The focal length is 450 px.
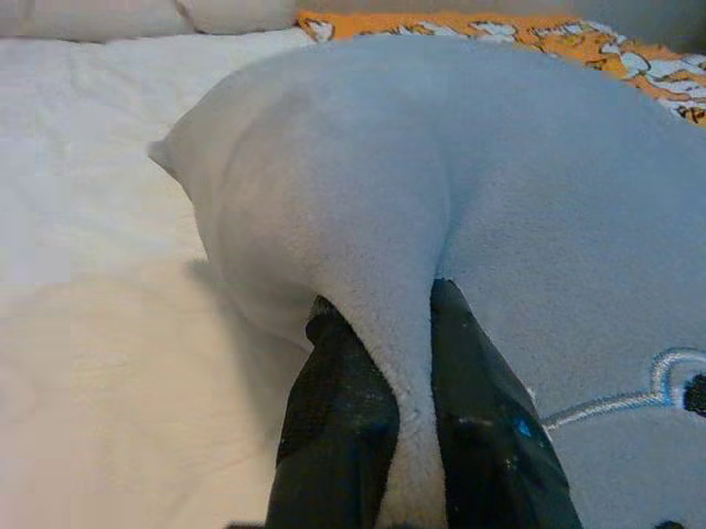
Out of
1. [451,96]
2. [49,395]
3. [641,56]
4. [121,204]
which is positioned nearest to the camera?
[451,96]

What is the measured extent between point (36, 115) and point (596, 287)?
765 millimetres

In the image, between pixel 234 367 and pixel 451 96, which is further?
pixel 234 367

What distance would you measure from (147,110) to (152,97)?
0.055 metres

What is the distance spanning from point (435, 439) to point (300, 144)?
0.224 feet

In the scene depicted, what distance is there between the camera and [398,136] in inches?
4.02

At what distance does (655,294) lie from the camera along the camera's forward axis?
0.346 feet

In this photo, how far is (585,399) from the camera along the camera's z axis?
0.304 feet

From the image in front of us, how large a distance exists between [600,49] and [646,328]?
106.5 cm

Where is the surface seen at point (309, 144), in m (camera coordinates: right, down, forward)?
(-0.010, -0.027, 0.098)

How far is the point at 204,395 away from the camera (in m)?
0.318

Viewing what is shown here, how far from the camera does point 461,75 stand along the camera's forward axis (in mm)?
133

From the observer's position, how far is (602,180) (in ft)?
0.399

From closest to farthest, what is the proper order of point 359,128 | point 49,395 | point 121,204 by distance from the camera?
point 359,128 < point 49,395 < point 121,204

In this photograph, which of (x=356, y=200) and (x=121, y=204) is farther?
(x=121, y=204)

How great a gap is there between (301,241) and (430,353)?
0.031 meters

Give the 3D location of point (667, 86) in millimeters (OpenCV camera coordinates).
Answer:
(570, -333, 821)

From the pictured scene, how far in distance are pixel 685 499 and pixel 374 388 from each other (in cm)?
7.3

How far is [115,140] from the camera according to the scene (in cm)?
59.0

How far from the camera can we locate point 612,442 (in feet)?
0.293

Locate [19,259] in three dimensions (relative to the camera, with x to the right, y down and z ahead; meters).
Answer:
(-0.306, -0.008, 0.411)

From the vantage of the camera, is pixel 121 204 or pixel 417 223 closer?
pixel 417 223

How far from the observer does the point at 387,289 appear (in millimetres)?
69
